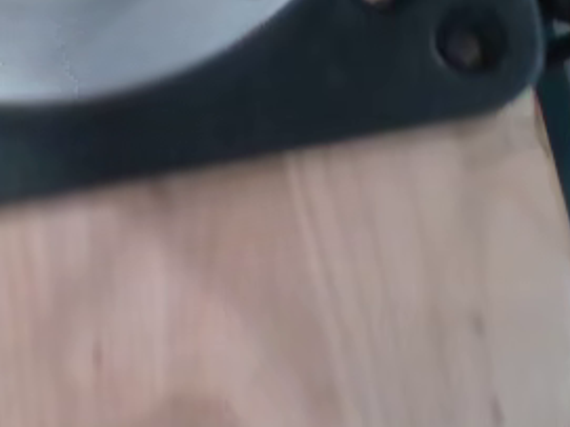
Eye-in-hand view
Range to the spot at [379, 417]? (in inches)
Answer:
8.0 in
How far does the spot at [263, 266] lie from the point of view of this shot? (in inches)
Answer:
8.0 in
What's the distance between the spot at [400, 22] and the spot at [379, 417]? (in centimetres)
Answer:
6.2 cm
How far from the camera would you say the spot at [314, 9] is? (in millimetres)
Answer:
202 mm
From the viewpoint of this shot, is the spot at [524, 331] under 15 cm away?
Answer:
no
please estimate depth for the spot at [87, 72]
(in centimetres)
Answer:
18.6 cm
